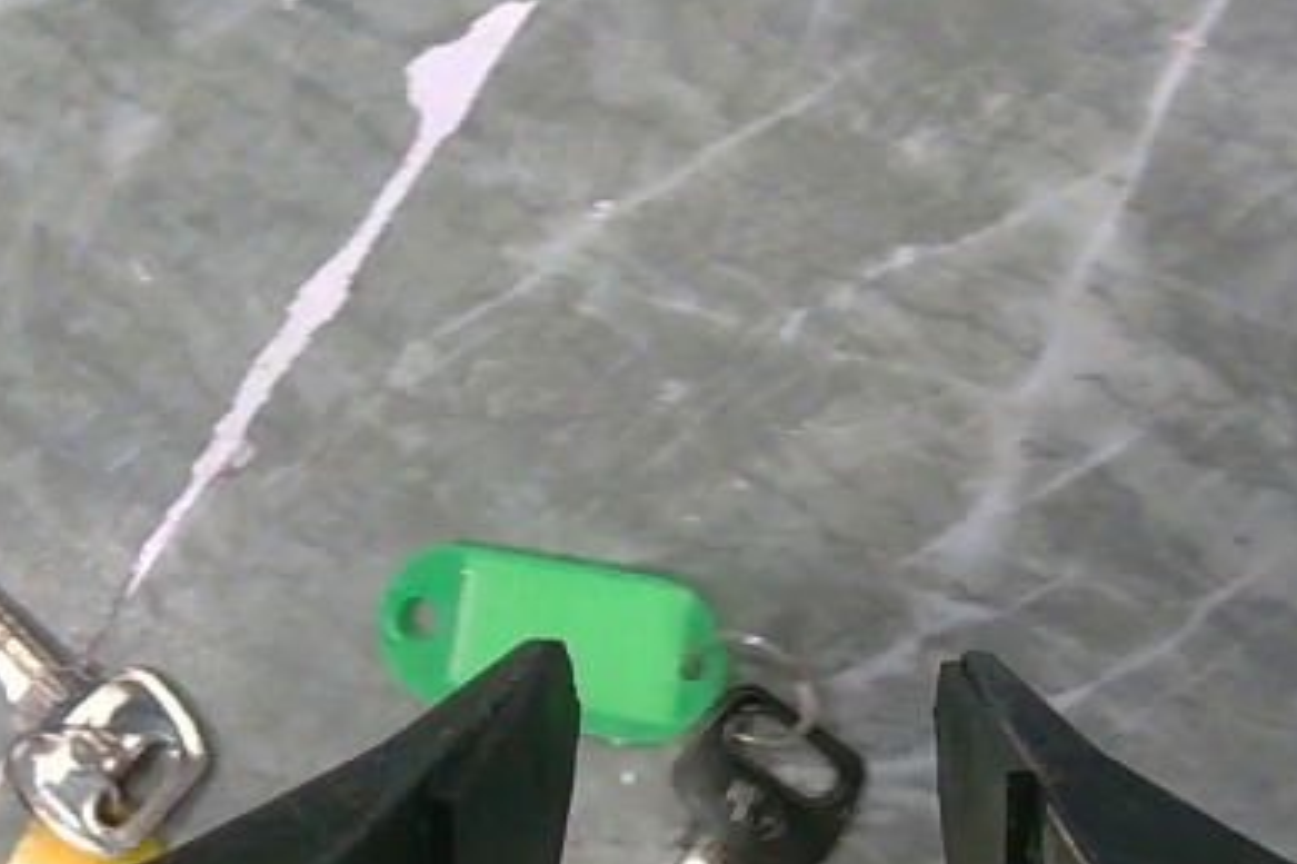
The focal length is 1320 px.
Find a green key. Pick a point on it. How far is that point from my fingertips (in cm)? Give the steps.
Where the fingertips would meet: at (777, 659), depth: about 14.9 cm
Green key: at (465, 605), depth: about 17.8 cm
Ahead = object depth - fingertip depth = 17.8 - 14.9 = 2.9 cm
Right of the fingertips: about -4.3 cm
Down from the fingertips: about -0.4 cm
Straight-line distance = sqrt(ahead^2 + right^2 + down^2) = sqrt(2.9^2 + (-4.3)^2 + (-0.4)^2) = 5.2 cm
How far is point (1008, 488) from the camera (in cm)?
17.0
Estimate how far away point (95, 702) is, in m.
0.19
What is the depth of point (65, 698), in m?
0.19
